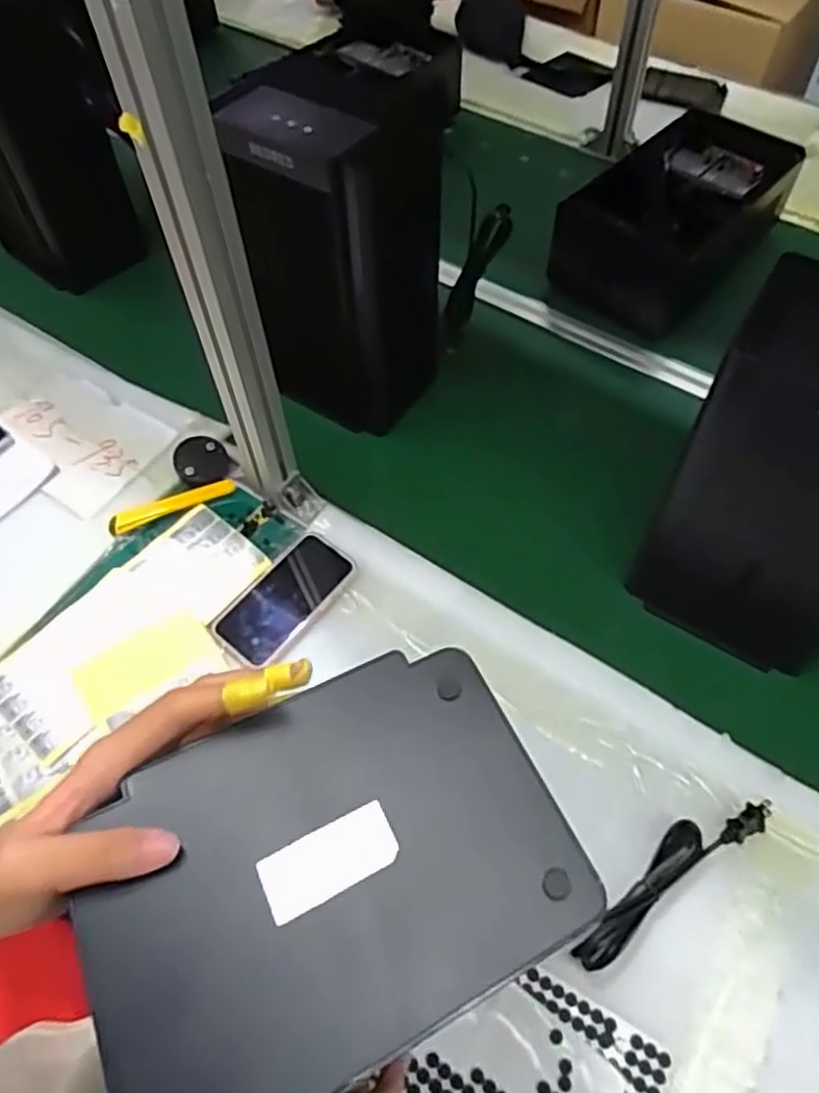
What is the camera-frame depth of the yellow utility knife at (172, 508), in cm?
80.4
